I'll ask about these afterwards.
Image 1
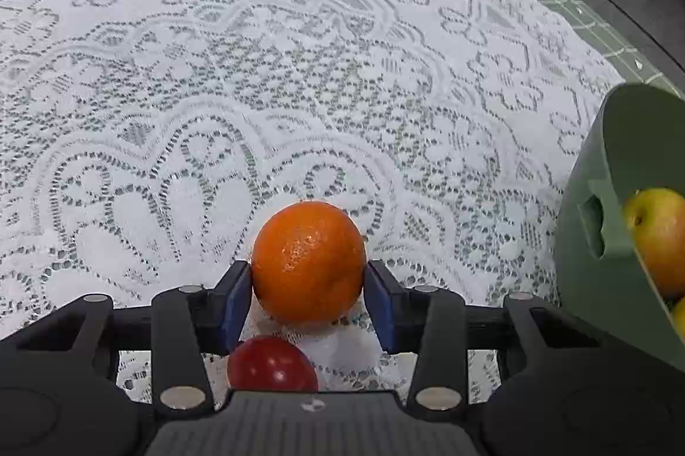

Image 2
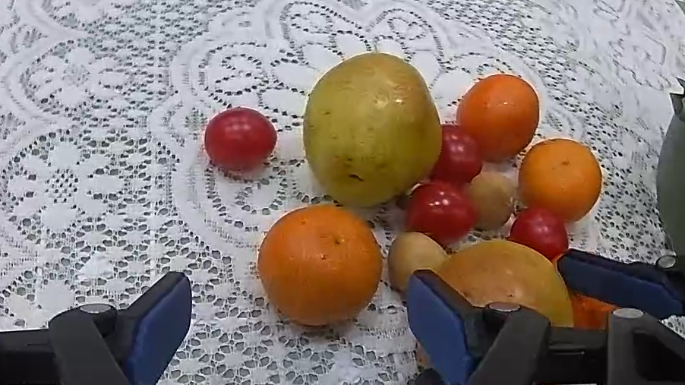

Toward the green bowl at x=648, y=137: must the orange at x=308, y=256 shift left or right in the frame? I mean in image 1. Right.
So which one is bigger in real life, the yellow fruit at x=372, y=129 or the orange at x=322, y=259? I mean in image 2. The yellow fruit.
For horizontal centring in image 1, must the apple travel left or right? Left.
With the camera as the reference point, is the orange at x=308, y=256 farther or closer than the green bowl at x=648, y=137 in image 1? Closer.
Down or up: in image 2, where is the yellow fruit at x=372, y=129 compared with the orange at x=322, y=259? Up.
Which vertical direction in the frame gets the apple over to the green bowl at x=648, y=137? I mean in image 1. Up.
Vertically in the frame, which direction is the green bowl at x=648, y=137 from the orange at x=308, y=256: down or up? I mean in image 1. Up.
